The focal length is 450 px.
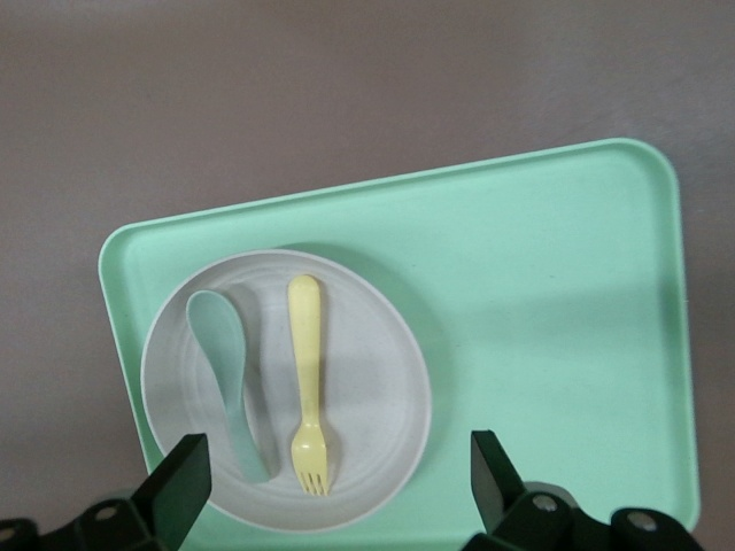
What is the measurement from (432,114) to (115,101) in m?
0.22

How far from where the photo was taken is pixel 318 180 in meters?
0.29

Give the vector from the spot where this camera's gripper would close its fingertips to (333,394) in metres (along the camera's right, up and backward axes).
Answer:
(-0.015, -0.022, -0.146)

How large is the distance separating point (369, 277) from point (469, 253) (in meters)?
0.07

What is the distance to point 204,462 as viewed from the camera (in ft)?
0.48

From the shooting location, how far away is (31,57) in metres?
0.31

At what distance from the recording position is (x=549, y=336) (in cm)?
28.5

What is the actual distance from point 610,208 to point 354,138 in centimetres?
16.4

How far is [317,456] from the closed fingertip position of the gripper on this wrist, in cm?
15.6

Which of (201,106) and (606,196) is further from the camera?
(201,106)

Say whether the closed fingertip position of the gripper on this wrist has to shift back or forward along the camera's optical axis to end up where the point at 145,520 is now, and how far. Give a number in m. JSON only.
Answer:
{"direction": "back", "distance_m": 0.055}

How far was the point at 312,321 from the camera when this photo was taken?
0.963ft

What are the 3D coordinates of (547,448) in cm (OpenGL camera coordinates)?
(11.9, -11.5, -29.6)

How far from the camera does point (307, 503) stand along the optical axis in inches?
12.58

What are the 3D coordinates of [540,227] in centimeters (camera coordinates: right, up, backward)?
(10.6, 3.1, -27.5)

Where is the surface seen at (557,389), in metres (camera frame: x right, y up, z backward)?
(0.122, -0.074, -0.289)

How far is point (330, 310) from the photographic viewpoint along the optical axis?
0.983ft

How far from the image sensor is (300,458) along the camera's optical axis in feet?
1.00

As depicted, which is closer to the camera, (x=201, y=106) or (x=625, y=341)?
(x=625, y=341)

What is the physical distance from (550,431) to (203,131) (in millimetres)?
308

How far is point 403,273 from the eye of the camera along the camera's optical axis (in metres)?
0.29

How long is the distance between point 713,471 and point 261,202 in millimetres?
343

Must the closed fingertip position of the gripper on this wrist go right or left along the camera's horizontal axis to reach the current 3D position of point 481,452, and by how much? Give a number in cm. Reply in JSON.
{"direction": "right", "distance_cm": 4.4}

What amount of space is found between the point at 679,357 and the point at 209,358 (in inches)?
11.83
